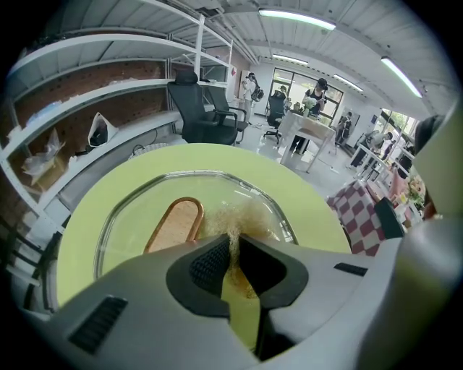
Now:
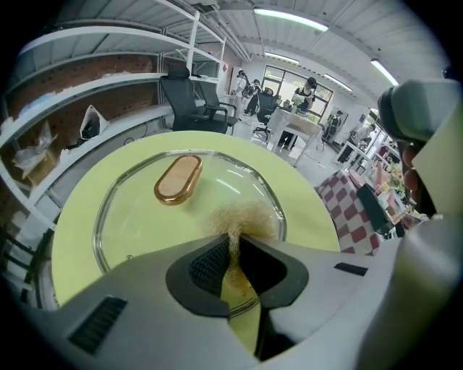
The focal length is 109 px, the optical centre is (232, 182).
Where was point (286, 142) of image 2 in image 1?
[297, 146]
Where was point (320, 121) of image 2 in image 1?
[332, 124]
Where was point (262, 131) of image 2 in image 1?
[272, 135]
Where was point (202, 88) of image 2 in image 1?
[211, 93]
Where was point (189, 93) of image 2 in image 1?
[198, 99]
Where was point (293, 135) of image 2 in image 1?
[305, 139]
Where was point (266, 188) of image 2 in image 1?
[283, 223]
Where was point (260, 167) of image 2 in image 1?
[275, 191]
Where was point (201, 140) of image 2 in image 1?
[207, 156]
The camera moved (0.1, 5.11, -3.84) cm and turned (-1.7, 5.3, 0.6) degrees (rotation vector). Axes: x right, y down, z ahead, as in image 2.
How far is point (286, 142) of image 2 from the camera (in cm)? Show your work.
Same point in image 1: (297, 146)
Lens distortion: too large to triangulate
Depth by eye: about 248.7 cm
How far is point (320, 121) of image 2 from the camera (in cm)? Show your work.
Same point in image 1: (332, 124)
Lens distortion: too large to triangulate
Depth by eye: about 431.3 cm
